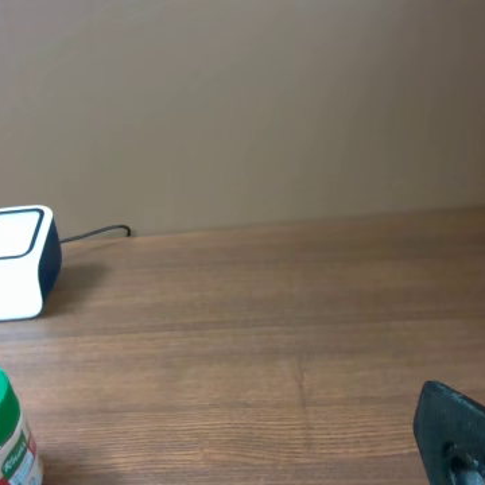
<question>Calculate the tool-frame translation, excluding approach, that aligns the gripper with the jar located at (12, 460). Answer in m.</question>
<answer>left by 0.111 m, down by 0.147 m</answer>
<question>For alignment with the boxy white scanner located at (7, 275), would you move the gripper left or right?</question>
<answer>left</answer>
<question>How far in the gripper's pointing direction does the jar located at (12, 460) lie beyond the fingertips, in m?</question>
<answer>0.102 m</answer>
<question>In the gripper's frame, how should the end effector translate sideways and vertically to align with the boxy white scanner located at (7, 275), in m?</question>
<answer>left by 0.208 m, down by 0.150 m</answer>
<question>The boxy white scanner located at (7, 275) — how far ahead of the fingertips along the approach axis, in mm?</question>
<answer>324 mm</answer>
